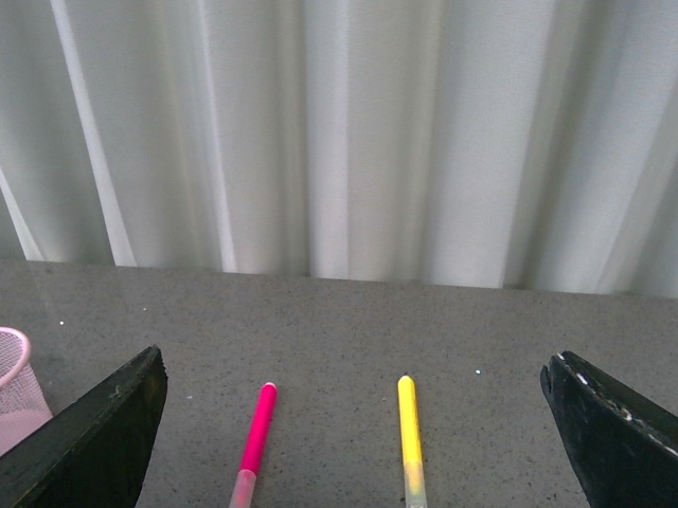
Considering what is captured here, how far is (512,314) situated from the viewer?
622 mm

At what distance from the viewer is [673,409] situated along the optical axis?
0.485 meters

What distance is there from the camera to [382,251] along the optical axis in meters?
0.691

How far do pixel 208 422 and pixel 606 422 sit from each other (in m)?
0.434

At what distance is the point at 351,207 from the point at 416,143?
0.120m

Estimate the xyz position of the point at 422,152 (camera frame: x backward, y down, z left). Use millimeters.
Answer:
(-635, -134, -109)

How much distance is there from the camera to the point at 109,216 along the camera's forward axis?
667 mm

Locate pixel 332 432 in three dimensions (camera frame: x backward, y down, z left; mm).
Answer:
(-447, 171, 7)

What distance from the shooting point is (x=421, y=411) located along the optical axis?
0.474 m

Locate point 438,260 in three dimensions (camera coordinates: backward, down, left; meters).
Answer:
(-0.695, 0.011, -0.143)

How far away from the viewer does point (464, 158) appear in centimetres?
60.6

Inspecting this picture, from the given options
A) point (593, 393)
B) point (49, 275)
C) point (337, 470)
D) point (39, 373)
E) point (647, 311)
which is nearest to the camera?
point (593, 393)

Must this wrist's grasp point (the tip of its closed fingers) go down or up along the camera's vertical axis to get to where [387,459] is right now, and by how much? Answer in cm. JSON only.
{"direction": "down", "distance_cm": 16.0}

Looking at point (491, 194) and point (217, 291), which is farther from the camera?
point (217, 291)

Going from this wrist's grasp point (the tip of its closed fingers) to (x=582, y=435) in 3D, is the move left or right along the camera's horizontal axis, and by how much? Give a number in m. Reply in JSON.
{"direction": "right", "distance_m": 0.043}

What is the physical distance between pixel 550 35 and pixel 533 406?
0.384 meters

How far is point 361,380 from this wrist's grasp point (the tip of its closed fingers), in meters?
0.426

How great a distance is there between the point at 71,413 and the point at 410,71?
1.872ft

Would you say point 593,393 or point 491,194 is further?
point 491,194

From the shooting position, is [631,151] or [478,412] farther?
[631,151]

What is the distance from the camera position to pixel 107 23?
1.799ft

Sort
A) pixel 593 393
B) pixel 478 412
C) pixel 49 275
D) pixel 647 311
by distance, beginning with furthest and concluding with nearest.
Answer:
1. pixel 49 275
2. pixel 647 311
3. pixel 478 412
4. pixel 593 393

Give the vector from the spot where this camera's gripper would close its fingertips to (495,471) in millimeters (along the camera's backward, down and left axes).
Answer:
(-314, 166, -135)

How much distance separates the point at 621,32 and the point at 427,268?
1.202 ft

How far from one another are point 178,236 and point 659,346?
0.664m

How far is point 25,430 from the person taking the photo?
1.268 ft

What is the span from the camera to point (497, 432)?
452 mm
